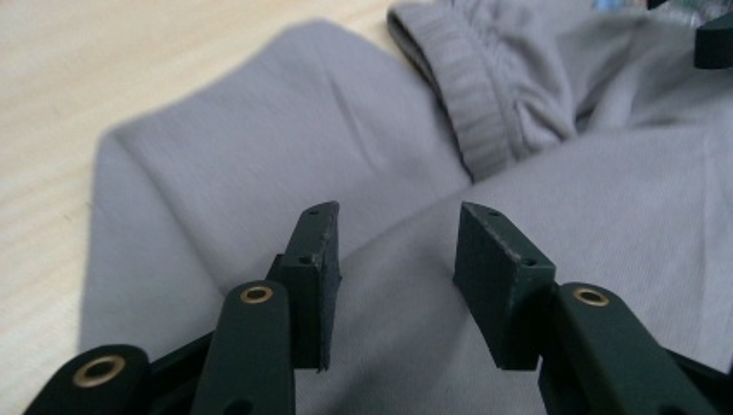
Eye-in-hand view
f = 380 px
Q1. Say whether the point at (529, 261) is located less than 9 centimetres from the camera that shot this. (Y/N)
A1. Y.

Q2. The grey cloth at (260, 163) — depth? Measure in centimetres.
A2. Depth: 17.0 centimetres.

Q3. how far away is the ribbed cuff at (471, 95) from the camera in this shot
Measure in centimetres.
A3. Its depth is about 19.0 centimetres.

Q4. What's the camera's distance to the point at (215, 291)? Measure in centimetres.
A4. About 14.2 centimetres from the camera.

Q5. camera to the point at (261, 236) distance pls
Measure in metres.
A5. That's 0.154 metres.

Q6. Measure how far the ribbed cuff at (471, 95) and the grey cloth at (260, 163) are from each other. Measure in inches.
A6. ~4.3 inches

